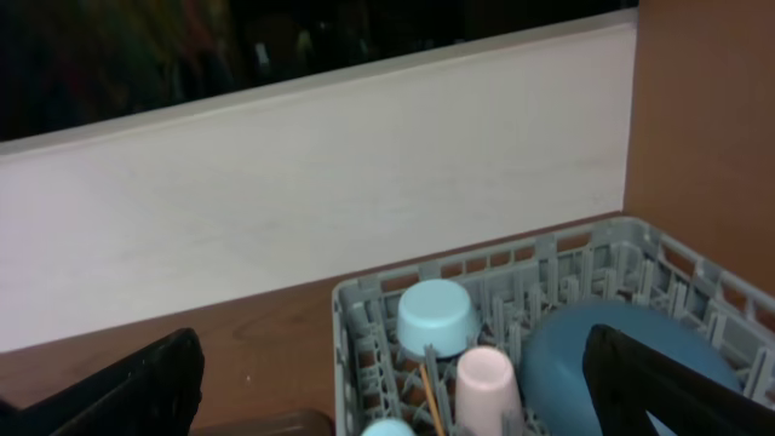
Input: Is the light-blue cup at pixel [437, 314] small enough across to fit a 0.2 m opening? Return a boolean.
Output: True
